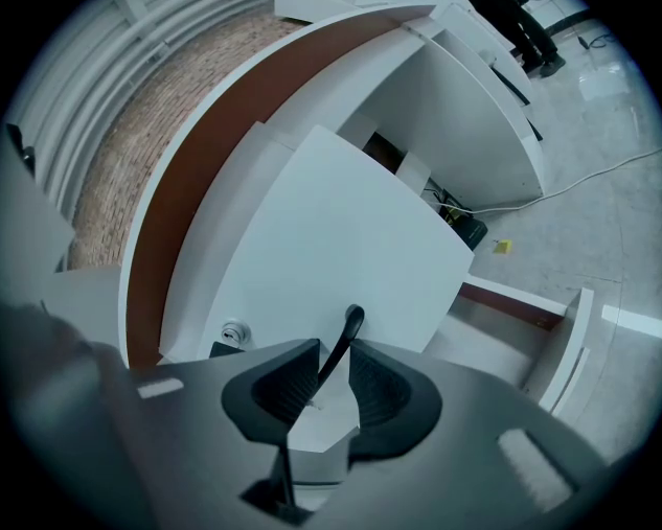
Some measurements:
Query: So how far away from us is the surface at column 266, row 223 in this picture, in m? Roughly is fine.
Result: 0.09 m
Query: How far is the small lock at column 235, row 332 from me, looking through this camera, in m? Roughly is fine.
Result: 0.11 m
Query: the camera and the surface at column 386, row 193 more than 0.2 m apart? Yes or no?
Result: No
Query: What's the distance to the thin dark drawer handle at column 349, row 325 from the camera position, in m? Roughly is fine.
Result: 0.11 m
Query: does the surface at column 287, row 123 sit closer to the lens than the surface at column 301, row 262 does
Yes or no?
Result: No
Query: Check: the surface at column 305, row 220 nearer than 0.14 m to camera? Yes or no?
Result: Yes
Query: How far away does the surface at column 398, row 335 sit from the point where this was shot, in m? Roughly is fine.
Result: 0.12 m
